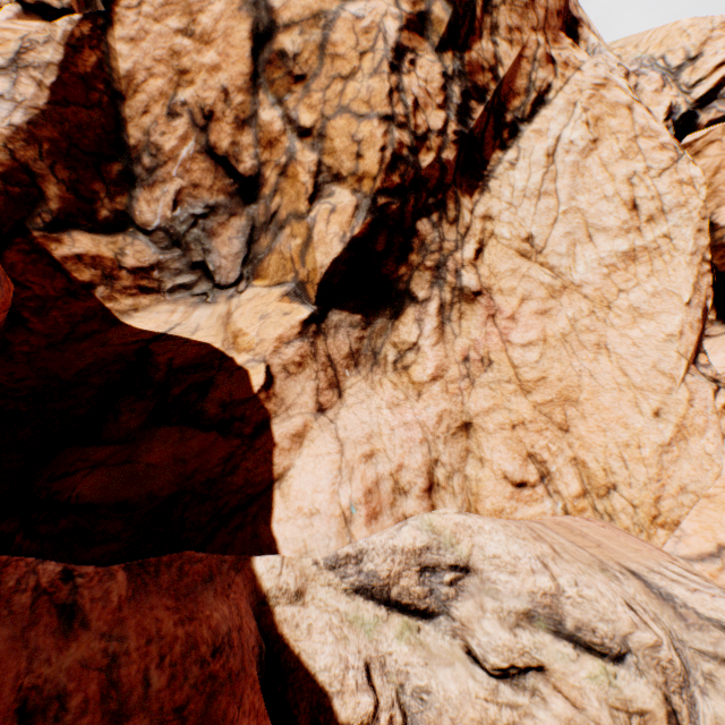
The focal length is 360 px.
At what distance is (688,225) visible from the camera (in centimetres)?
1370

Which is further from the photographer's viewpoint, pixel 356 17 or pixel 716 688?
pixel 356 17

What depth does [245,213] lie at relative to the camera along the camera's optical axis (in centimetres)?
1223

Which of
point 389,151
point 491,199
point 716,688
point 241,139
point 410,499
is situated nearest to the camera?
point 716,688

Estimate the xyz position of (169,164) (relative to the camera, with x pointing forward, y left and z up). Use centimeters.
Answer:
(1236, 659, 674)

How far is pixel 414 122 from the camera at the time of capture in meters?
10.8

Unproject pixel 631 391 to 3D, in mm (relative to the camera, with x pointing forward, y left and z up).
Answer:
(11430, -8483, -911)

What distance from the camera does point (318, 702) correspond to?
514 centimetres

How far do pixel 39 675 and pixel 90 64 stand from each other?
16.1 meters

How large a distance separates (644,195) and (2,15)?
26.6 meters

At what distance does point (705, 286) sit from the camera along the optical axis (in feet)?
44.8

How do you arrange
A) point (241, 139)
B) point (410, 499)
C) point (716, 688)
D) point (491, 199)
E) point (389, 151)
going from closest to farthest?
point (716, 688) < point (410, 499) < point (389, 151) < point (241, 139) < point (491, 199)

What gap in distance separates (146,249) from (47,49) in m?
6.06

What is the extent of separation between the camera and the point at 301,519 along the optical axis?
24.7ft

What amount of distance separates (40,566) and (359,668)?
181 inches

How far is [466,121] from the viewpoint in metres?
11.9

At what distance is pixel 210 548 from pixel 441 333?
8.46 meters

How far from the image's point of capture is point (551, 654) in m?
5.54

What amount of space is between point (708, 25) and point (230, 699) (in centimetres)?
2896

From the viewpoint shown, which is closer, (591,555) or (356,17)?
(591,555)

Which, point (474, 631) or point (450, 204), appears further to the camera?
point (450, 204)

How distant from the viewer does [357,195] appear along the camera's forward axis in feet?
34.7

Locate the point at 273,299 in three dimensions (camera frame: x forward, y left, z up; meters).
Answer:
(10.94, 2.68, 1.90)
